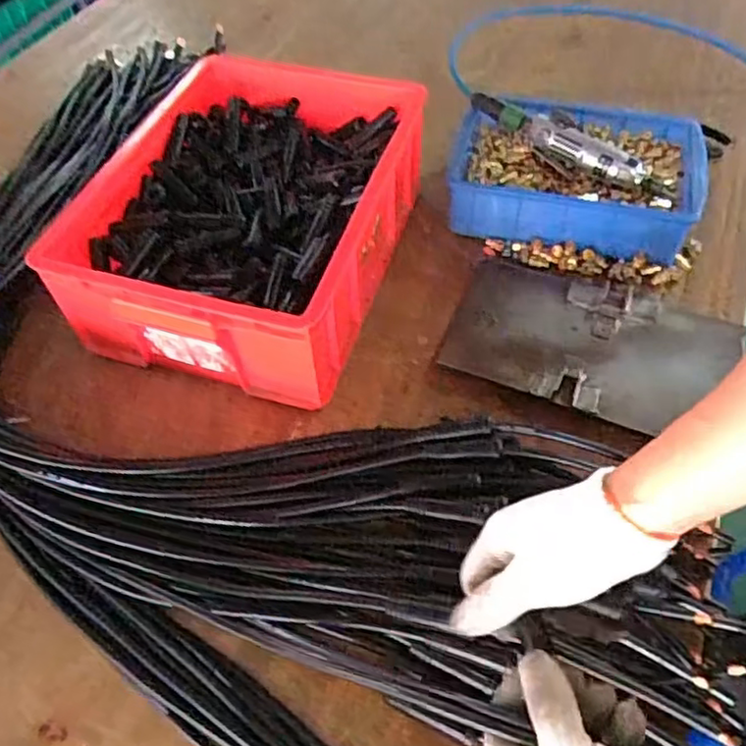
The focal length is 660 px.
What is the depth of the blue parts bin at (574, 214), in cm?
84.8
